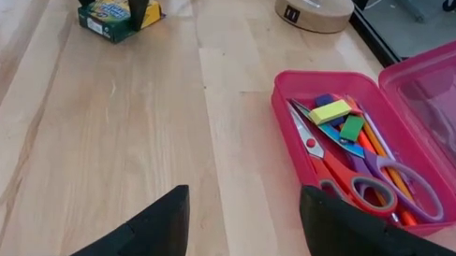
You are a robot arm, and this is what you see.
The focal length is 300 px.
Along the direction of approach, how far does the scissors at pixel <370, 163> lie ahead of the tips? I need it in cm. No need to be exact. I'd say 20 centimetres.
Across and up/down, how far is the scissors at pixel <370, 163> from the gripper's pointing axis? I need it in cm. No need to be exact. The in-plane displacement from the gripper axis to the scissors at pixel <370, 163> amounts to 16 centimetres right and 8 centimetres down.
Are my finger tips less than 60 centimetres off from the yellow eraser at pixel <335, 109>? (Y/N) Y
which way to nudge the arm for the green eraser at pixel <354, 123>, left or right Right.
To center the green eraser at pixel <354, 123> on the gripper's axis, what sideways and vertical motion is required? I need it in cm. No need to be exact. The sideways and vertical offset from the gripper's axis to the green eraser at pixel <354, 123> is 16 centimetres right and 5 centimetres down.
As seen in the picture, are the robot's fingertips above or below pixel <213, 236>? In the picture, the robot's fingertips are above pixel <213, 236>.
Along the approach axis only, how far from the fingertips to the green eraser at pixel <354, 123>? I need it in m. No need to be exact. Roughly 0.25 metres ahead of the tips.
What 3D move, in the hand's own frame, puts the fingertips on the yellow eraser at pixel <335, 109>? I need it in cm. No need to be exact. Go 14 centimetres right, 3 centimetres down and 27 centimetres forward.
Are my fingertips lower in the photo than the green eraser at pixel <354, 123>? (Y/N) Y.
